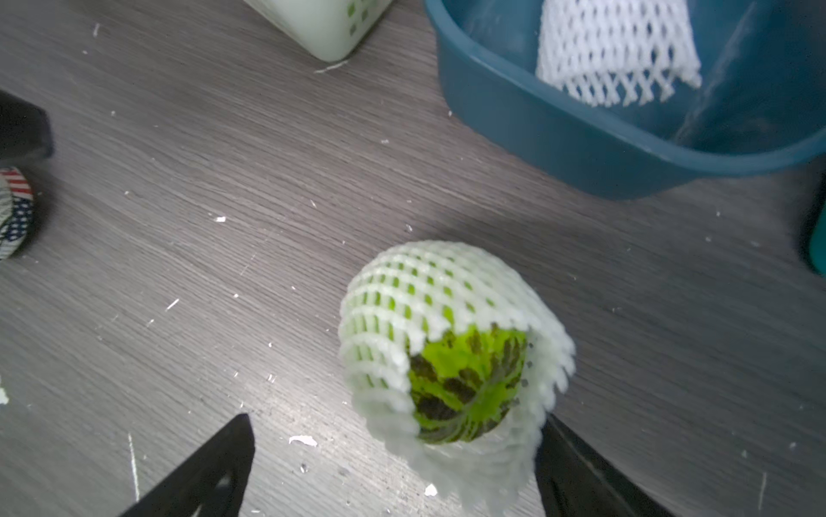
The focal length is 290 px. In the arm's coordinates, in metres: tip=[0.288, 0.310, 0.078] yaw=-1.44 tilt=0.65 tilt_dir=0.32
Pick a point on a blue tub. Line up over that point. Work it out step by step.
Blue tub: pixel (724, 121)
Where the gripper would land: (417, 382)
Error right in the picture ≈ 0.152 m
Error up in the picture ≈ 0.120 m
Picture right, in the arm's axes = (cos(yaw), sin(yaw)) = (cos(-1.44), sin(-1.44)) = (0.130, -0.991)
Picture up, in the arm's axes = (-sin(yaw), cos(yaw)) = (0.991, 0.130)
Move = error right · picture right + error up · picture up = 0.152 · (0.130, -0.991) + 0.120 · (0.991, 0.130) = (0.139, -0.135) m
Target = tip + move = (0.288, 0.310) + (0.139, -0.135) = (0.427, 0.175) m
Length of the move = √(0.139² + (-0.135)²) = 0.194 m
Already lined up (within 0.02 m)? 0.194 ≥ 0.02, so no
